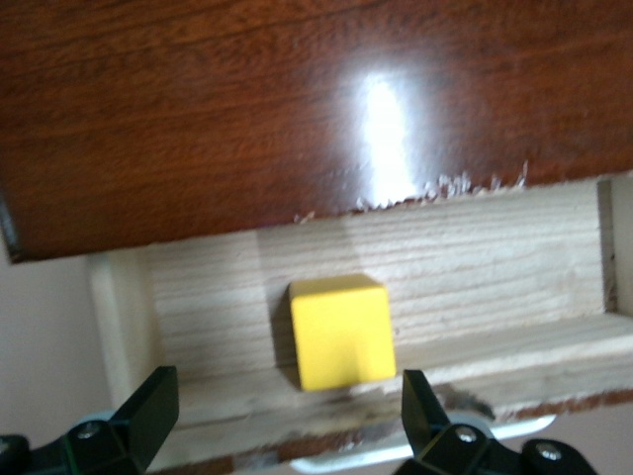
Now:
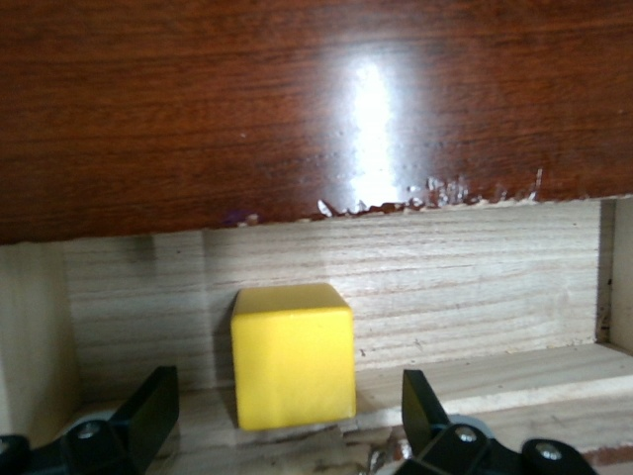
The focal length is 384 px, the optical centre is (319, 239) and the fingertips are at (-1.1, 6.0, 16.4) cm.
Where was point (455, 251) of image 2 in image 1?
[470, 239]
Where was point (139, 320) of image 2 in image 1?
[211, 312]
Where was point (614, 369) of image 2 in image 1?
[621, 331]
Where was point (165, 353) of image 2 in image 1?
[233, 339]
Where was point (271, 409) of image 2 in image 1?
[326, 373]
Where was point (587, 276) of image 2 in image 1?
[591, 253]
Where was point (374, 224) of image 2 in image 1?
[398, 219]
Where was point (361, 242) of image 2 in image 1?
[388, 237]
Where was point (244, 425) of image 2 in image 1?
[307, 386]
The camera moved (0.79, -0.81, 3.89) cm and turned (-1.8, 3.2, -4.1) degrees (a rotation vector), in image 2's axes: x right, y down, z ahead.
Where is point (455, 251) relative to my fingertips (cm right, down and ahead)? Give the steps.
Match in image 1: (470, 239)
Lens distortion: small
Without the rotation = (470, 239) rotated by (1.8, -3.2, 4.1) degrees = (446, 237)
Shift in y = 237 − 251 = -14 px
Pixels from centre = 237 − 239 = -2 px
Depth = (focal length × move down − pixels from centre × move ahead) / shift = (384 × (-0.81) − (-2) × 3.89) / (-14) = (-311.04 − (-7.78)) / (-14) = -303.26 / (-14) = 21.7 cm
Right of the camera = (x − centre x) × depth / focal length = (455 − 319) × 21.7 / 384 = 7.7 cm
Down from the camera = (y − centre y) × depth / focal length = (251 − 239) × 21.7 / 384 = 0.7 cm
From the fingertips = (right, down, depth) − fingertips = (7.7, 0.7, 21.7) − (-1.1, 6.0, 16.4) = (8.8, -5.3, 5.3) cm
If I closed now, would that point be between the fingertips? no
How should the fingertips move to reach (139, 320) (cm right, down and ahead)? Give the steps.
Match in image 1: (211, 312)
Lens distortion: small
Without the rotation = (211, 312) rotated by (1.8, -3.2, 4.1) degrees = (183, 292)
Shift in x = 183 − 139 = 44 px
Pixels from centre = 183 − 319 = -136 px
Depth = (focal length × move right − pixels from centre × move ahead) / shift = (384 × 0.79 − (-136) × 3.89) / 44 = (303.36 − (-529.04)) / 44 = 832.4 / 44 = 18.9 cm
Right of the camera = (x − centre x) × depth / focal length = (139 − 319) × 18.9 / 384 = -8.9 cm
Down from the camera = (y − centre y) × depth / focal length = (320 − 239) × 18.9 / 384 = 4.0 cm
From the fingertips = (right, down, depth) − fingertips = (-8.9, 4.0, 18.9) − (-1.1, 6.0, 16.4) = (-7.8, -2.0, 2.5) cm
If I closed now, would that point be between the fingertips? no
